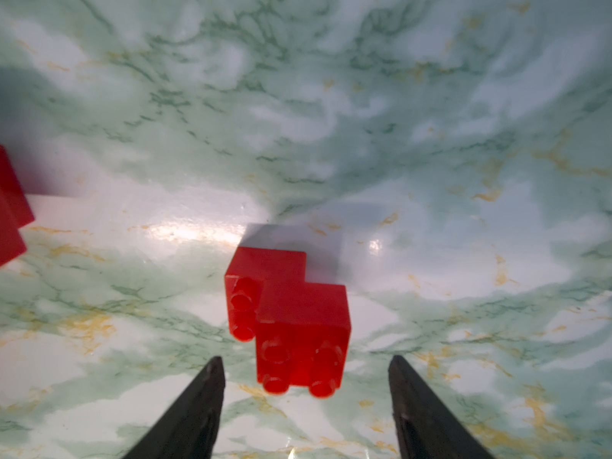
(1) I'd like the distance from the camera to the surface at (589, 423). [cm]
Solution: About 17.3 centimetres
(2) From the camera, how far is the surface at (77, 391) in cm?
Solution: About 16.0 centimetres
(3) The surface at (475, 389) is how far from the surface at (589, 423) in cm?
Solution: About 8.8 centimetres
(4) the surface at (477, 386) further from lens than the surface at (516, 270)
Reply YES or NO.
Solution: YES
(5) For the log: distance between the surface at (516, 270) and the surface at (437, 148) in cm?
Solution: About 6.9 centimetres
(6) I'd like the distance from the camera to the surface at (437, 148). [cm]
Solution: About 9.5 centimetres
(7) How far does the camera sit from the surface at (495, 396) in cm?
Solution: About 16.0 centimetres
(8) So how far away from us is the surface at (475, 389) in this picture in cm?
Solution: About 15.7 centimetres
